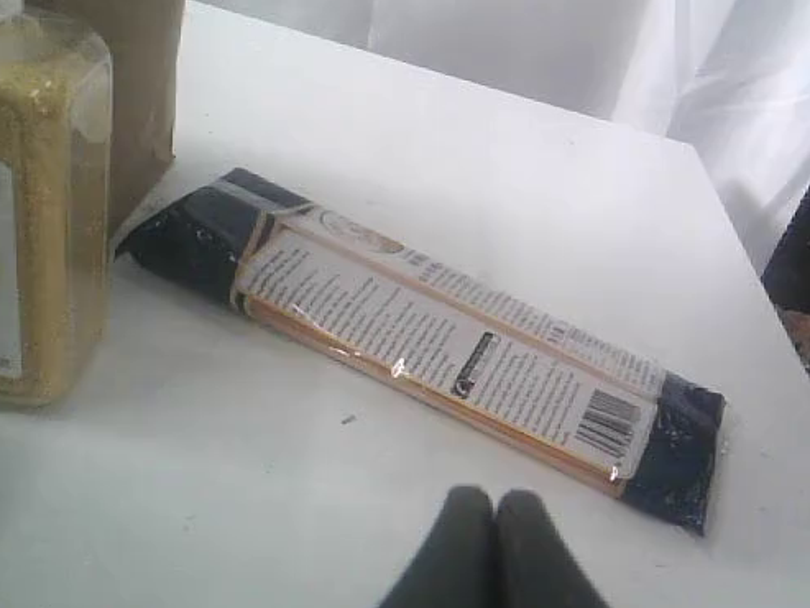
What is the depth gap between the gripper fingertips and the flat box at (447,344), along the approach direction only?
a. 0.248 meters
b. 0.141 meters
a. 0.248 meters
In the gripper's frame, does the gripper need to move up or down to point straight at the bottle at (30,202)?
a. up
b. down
a. up
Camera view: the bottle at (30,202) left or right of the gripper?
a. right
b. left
b. left
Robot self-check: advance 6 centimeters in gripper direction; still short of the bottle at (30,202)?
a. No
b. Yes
b. Yes
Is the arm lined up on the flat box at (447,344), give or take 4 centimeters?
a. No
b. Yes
a. No
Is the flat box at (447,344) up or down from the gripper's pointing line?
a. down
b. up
a. down
